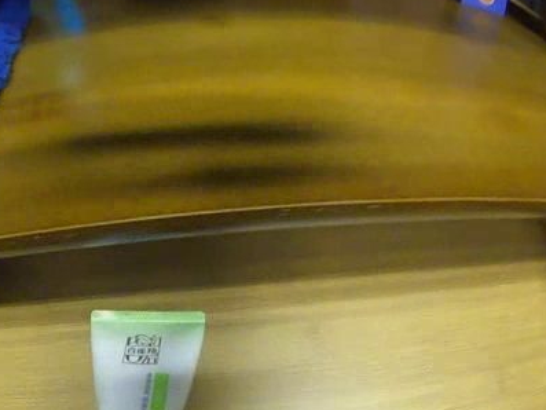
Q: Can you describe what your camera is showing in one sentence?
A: A squeeze tube with printed characters lies on a light wooden surface, in front of a shiny, darker wooden surface with a curved edge and two blurry dark streaks on it.
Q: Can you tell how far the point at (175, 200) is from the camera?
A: 4.9 inches
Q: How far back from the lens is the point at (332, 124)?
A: 6.0 inches
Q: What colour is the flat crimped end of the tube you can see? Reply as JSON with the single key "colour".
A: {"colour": "light green"}
